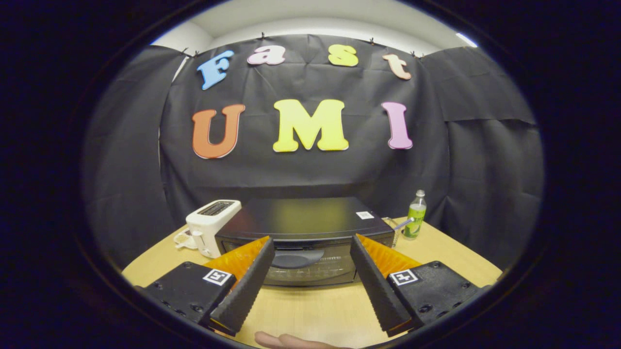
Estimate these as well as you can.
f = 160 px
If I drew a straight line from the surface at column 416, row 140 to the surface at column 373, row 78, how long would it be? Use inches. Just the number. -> 19.3
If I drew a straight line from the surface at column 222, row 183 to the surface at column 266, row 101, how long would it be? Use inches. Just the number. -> 19.5
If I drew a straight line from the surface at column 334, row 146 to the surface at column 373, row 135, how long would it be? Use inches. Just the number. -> 8.2
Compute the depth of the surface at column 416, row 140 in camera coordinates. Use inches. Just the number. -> 27.7
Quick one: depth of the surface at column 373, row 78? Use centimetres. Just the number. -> 69.4
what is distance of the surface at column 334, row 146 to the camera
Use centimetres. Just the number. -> 68.6
